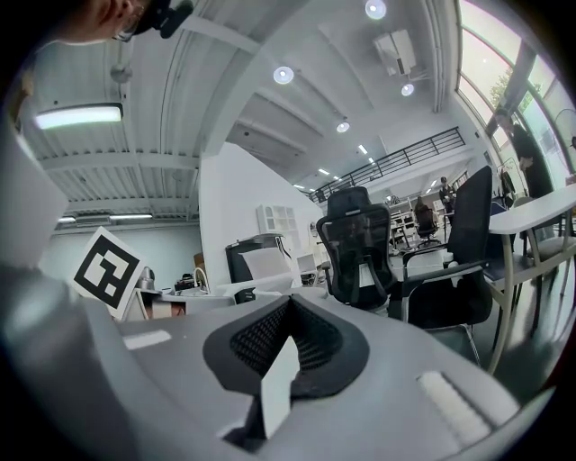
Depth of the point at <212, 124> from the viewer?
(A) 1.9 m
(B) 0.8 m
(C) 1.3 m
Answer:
C
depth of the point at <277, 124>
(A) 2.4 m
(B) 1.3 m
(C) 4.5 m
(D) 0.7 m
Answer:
C
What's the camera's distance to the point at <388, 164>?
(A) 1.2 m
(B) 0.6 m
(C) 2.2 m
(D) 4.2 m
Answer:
D
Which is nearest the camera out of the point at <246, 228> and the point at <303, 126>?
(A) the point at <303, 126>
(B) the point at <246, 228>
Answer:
B
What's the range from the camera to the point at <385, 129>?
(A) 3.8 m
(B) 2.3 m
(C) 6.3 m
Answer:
A
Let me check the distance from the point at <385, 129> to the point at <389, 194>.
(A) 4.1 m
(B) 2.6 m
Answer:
B
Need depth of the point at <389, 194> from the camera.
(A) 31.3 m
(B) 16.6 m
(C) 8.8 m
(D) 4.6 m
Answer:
D
